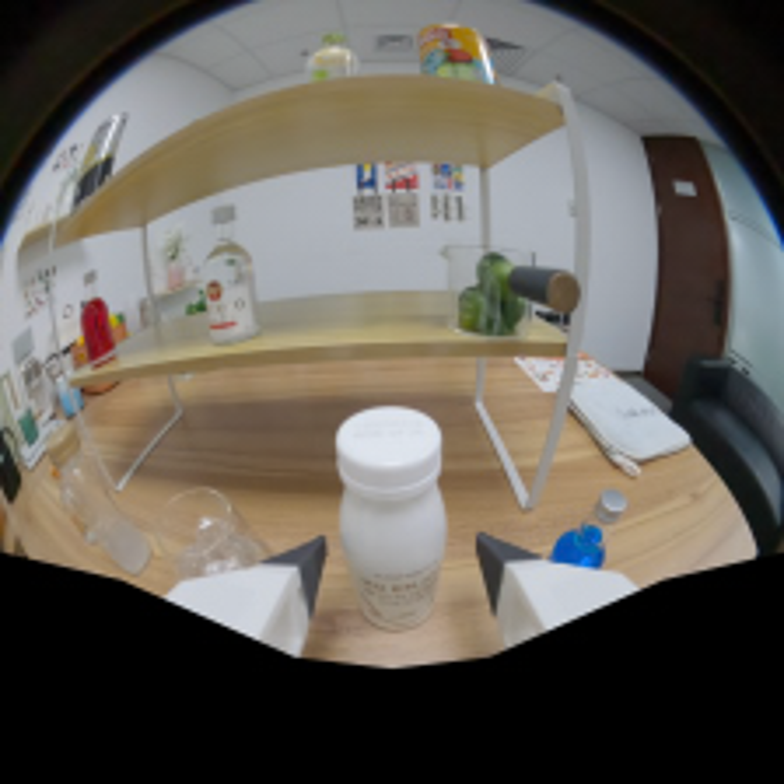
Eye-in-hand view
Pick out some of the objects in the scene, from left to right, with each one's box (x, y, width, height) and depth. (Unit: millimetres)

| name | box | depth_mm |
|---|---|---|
| clear glass cup | [158, 486, 115, 95] | 182 |
| clear glass bottle | [203, 206, 56, 137] | 168 |
| silver bottle cap | [214, 203, 20, 21] | 156 |
| white plastic bottle | [336, 406, 112, 224] | 103 |
| clear pitcher | [441, 245, 91, 91] | 166 |
| clear glass bottle | [550, 490, 76, 77] | 139 |
| white pouch | [570, 378, 120, 98] | 318 |
| silver bottle cap | [595, 490, 31, 32] | 123 |

